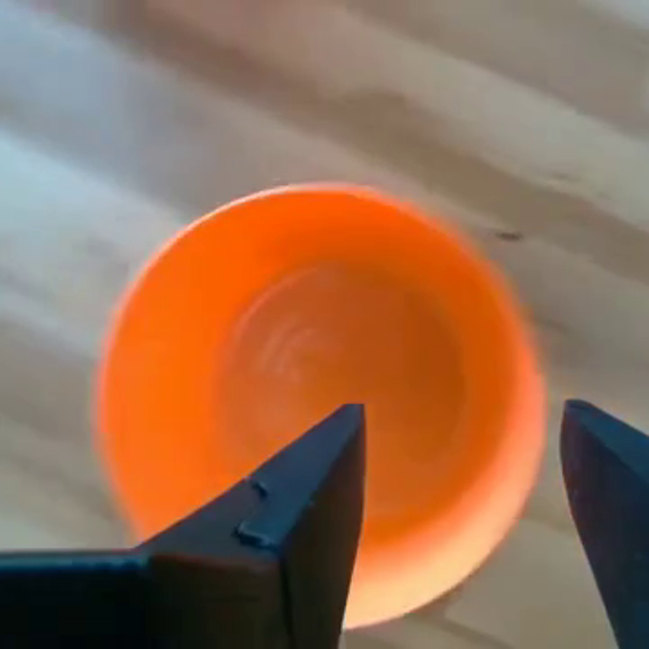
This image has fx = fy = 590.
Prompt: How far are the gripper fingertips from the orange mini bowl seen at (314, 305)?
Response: About 10.5 centimeters

